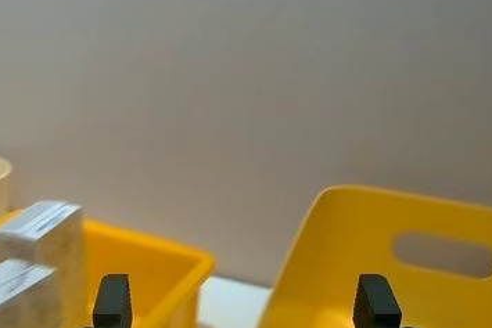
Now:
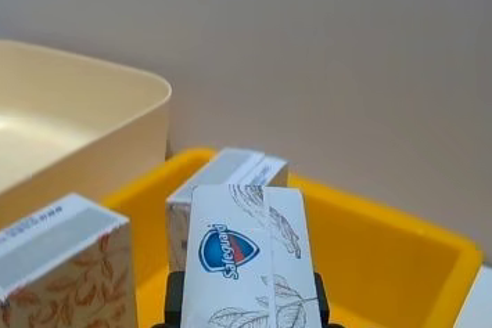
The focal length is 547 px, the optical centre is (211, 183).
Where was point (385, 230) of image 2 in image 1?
[157, 253]
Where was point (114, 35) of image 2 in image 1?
out of view
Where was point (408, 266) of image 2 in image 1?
[173, 277]
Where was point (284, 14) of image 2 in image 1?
[93, 110]
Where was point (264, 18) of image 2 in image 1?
[79, 113]
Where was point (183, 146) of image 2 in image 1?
hidden
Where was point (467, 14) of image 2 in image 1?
[210, 109]
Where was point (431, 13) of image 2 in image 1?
[189, 108]
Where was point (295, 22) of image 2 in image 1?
[101, 116]
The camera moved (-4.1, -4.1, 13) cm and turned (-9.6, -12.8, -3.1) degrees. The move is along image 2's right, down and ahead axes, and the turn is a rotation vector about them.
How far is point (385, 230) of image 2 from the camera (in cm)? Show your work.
In image 1: (157, 253)
Lens distortion: small
Without the rotation = (157, 253) rotated by (9.6, 12.8, 3.1) degrees = (279, 161)
Shift in x = 279 - 385 = -106 px
Pixels from centre = 279 - 211 = 68 px
Depth = (focal length * move right - pixels from centre * move ahead) / shift = (547 * (-4.1) - 68 * 13) / (-106) = (-2242.7 - 884) / (-106) = -3126.7 / (-106) = 29.5 cm
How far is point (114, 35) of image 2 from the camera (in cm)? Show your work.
In image 1: out of view, so can't triangulate
Estimated depth: about 45.8 cm
